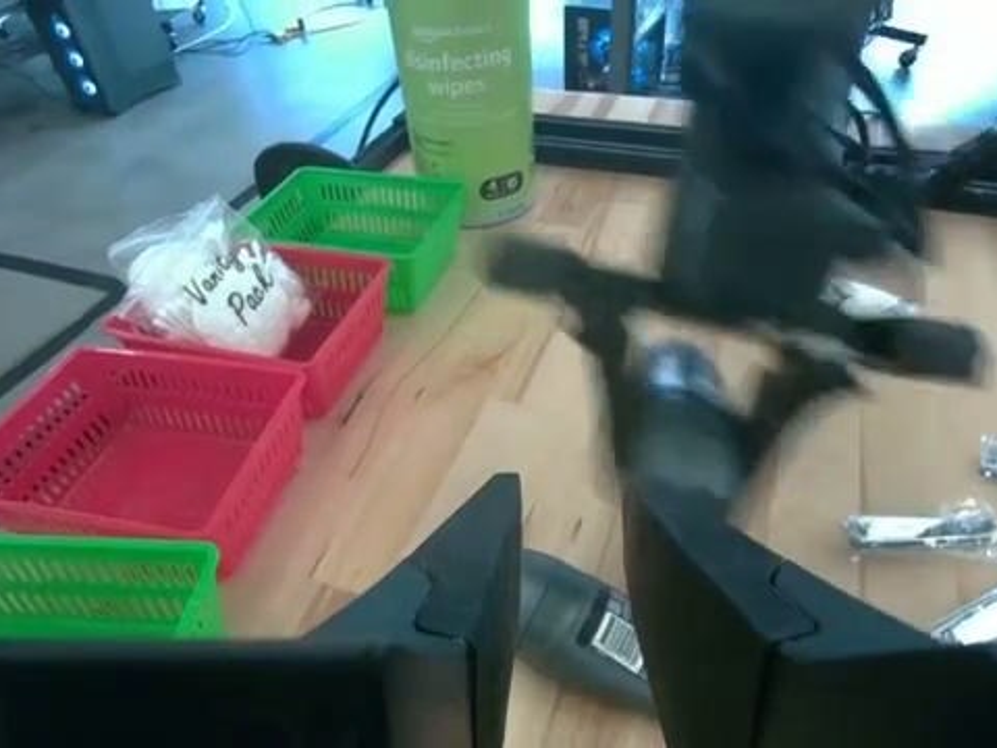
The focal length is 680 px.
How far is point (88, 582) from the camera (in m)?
0.309
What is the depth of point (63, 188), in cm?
262.3
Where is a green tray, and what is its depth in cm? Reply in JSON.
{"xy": [356, 210], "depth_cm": 56.2}
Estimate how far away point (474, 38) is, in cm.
46.8
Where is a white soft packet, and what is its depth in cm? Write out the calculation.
Location: (217, 294)
Opposite edges: (159, 335), (258, 237)
Size in pixels = sqrt((258 - 159)^2 + (335 - 237)^2) = 139 px
Physical size: about 8.9 cm
Depth = focal length * physical size / size in pixels = 680 * 8.9 / 139 = 43.5 cm
